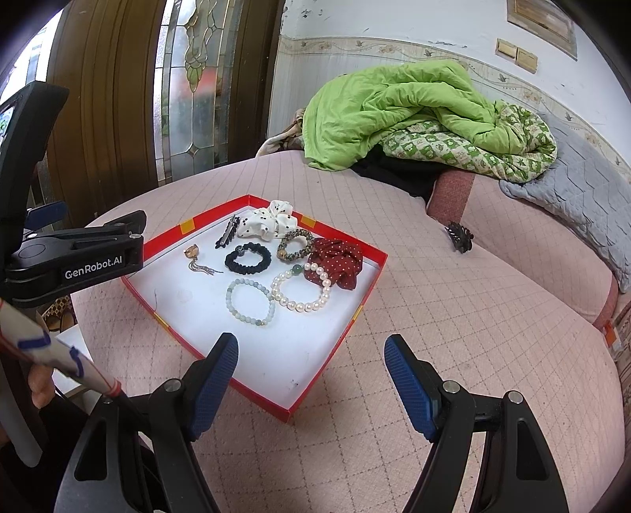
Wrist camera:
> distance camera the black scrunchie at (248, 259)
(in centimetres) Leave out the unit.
31.0
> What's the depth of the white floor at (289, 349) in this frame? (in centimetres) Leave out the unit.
22.7
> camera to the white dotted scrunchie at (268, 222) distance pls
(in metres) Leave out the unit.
0.322
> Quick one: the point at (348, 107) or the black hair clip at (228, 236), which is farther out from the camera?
point at (348, 107)
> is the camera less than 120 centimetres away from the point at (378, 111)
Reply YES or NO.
YES.
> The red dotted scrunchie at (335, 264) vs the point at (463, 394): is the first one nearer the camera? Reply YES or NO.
NO.
